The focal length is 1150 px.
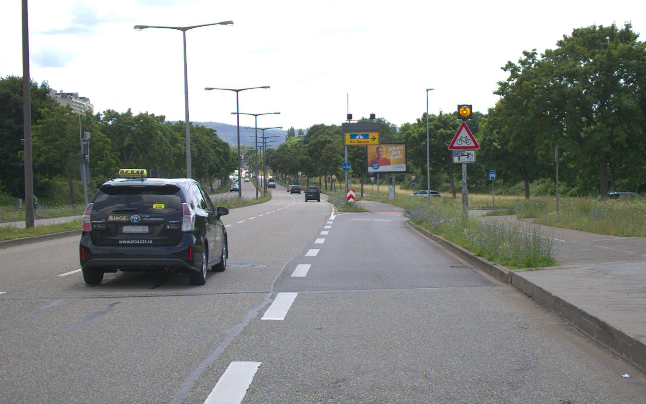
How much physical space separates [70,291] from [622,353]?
787 cm

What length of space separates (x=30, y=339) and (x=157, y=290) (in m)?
5.11

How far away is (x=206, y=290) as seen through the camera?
52.6 feet

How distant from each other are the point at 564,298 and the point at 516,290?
2790 millimetres

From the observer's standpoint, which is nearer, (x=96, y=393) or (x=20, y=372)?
(x=96, y=393)

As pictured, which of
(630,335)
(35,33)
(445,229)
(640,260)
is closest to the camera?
(630,335)

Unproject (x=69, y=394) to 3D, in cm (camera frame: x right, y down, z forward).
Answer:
(-176, 136, 804)

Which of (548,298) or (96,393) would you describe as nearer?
(96,393)

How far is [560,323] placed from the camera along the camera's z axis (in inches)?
497

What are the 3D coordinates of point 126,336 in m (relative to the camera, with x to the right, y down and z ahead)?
(-1.86, 1.32, 11.00)

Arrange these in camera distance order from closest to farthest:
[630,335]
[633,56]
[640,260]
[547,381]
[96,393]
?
1. [96,393]
2. [547,381]
3. [630,335]
4. [640,260]
5. [633,56]

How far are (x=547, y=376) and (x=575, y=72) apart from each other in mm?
67119

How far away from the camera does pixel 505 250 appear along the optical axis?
2093 cm

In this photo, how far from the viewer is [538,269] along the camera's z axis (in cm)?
1733

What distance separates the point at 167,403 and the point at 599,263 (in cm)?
1174

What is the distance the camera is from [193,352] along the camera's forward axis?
1010cm

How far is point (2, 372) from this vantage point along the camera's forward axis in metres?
8.94

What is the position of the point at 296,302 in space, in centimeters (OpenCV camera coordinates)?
(-31, 130, 1440)

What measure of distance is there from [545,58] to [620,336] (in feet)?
231

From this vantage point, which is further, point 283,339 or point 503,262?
point 503,262

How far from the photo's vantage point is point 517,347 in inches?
422

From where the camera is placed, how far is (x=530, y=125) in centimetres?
7586

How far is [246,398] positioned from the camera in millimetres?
8060
